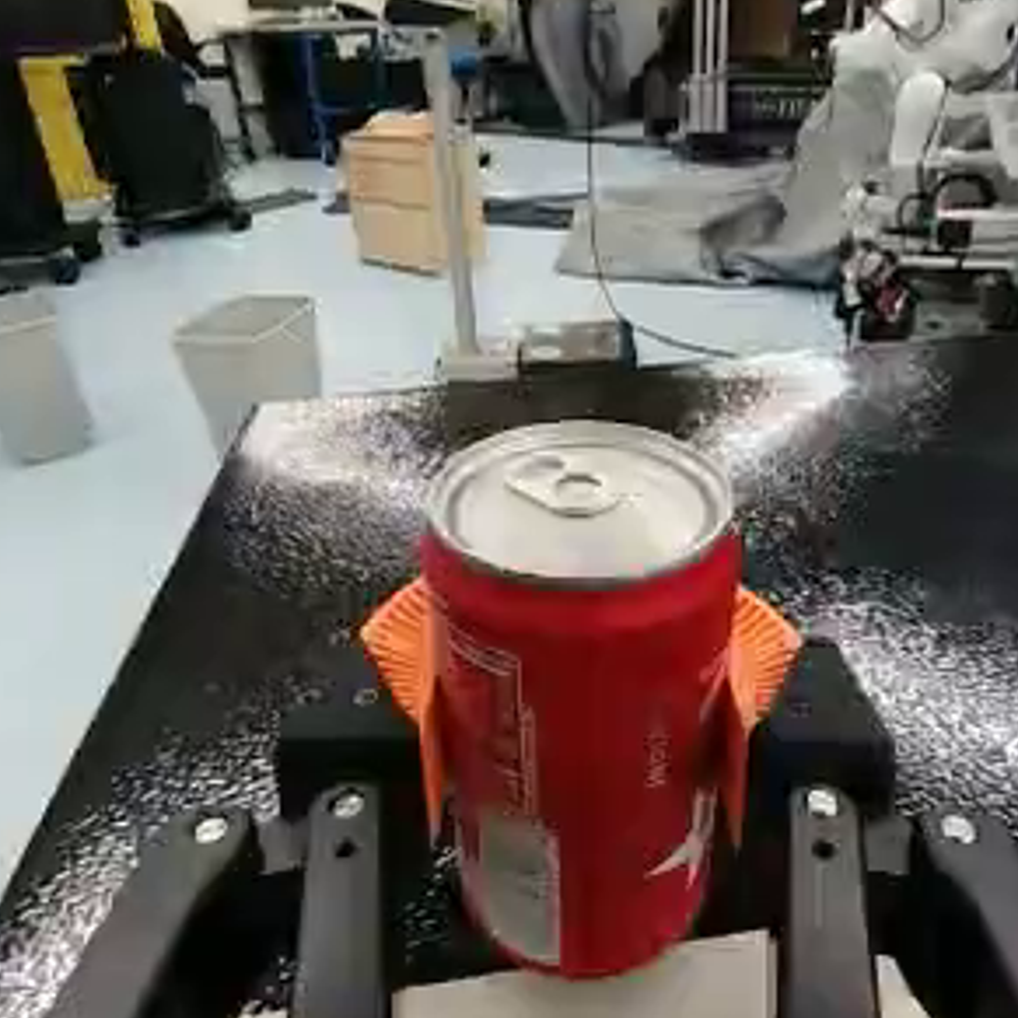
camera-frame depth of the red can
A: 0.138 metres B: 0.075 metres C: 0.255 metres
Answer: A
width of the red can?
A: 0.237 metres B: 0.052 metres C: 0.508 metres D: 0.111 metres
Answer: B
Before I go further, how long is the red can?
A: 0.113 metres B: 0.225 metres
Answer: A
